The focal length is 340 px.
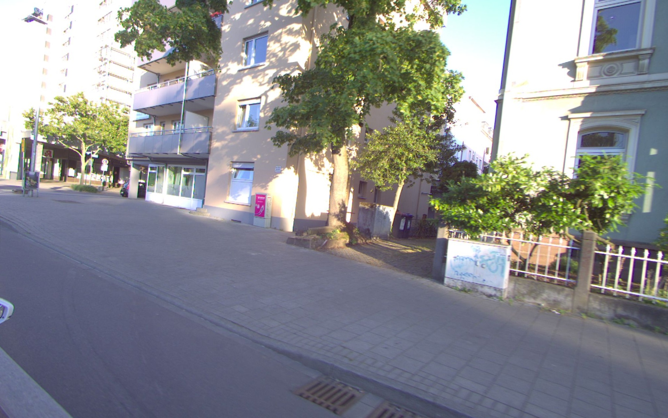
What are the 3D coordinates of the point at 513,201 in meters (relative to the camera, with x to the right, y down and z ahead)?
(3.65, -0.34, 7.03)

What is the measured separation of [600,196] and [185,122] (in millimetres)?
18757

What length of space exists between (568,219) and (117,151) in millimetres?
42491

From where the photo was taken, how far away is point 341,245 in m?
10.8

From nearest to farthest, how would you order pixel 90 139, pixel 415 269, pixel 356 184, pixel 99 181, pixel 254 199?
pixel 415 269
pixel 254 199
pixel 356 184
pixel 90 139
pixel 99 181

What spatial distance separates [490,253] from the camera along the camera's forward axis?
656cm

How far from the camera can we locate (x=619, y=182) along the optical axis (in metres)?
5.53

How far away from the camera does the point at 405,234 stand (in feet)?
48.8

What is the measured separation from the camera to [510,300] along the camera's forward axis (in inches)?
246

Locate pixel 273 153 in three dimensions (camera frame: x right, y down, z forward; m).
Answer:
(-2.59, -2.60, 14.26)

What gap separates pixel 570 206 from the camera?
6.02 meters

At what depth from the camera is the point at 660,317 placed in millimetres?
5278

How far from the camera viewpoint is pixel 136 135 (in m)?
23.0

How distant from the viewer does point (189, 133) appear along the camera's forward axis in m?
18.1

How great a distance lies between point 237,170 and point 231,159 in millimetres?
580

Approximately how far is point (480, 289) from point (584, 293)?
1.65 m

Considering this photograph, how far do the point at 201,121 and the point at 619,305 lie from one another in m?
19.7

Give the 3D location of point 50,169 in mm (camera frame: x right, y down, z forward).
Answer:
(-44035, -7316, 53021)

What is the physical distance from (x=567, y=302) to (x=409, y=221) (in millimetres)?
9009

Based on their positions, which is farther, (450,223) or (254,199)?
(254,199)

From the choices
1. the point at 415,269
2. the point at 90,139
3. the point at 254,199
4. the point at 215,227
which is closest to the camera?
the point at 415,269

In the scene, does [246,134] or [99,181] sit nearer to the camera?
[246,134]

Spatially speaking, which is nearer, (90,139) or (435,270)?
(435,270)
